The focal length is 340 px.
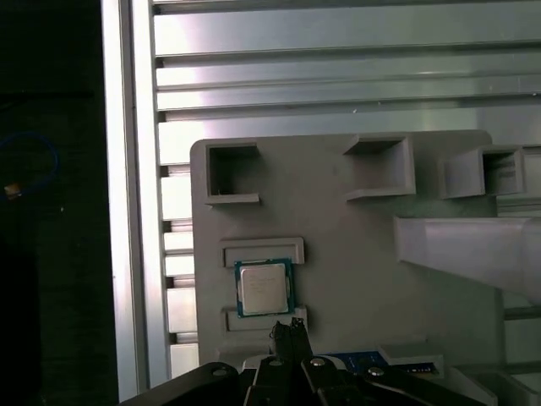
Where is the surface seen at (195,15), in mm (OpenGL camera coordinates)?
(-55, 141, -244)

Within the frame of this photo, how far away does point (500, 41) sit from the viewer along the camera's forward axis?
0.250 m

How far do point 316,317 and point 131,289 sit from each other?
5.22 inches

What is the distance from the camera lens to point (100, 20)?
1095mm

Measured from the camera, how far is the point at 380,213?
0.776ft

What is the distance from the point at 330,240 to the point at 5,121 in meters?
1.284

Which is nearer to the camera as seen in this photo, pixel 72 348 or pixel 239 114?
pixel 239 114

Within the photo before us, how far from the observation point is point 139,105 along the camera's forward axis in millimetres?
241

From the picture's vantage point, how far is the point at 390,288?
23.5 centimetres

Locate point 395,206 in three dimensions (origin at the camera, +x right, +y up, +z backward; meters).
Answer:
(0.088, 0.000, -0.237)

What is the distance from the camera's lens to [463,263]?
15.9 cm

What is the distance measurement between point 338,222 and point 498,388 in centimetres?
15.2

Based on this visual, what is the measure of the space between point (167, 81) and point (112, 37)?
0.051 m

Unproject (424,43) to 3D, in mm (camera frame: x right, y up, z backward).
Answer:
(115, 122, -248)

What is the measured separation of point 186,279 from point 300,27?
0.665ft

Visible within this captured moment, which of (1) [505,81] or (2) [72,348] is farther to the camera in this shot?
(2) [72,348]

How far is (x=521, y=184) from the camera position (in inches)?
7.89

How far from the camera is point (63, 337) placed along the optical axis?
1.068m

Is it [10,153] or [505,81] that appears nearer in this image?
[505,81]

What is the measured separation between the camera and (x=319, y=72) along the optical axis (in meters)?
0.246

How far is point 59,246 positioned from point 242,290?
1.089 metres
